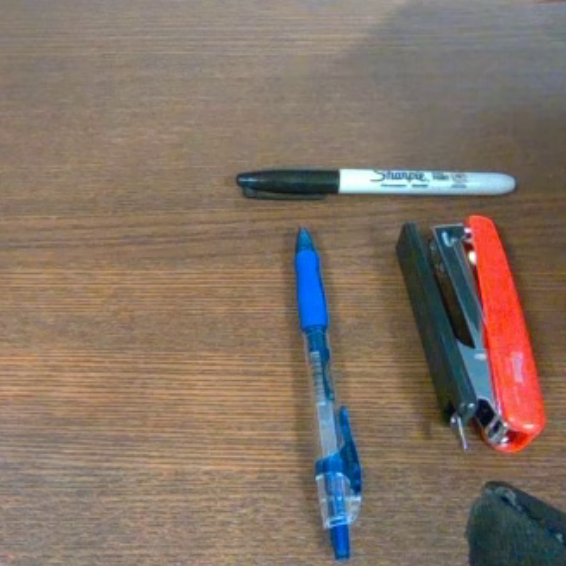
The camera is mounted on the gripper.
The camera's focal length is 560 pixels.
[request] In the photo, does the blue pen at (337, 458) appear to the left of the hand?
a: Yes b: No
[reply] b
[request] How far must the end effector move forward until its tips are level with the blue pen at (337, 458)?
a: 4.4 centimetres b: 8.7 centimetres
[reply] b
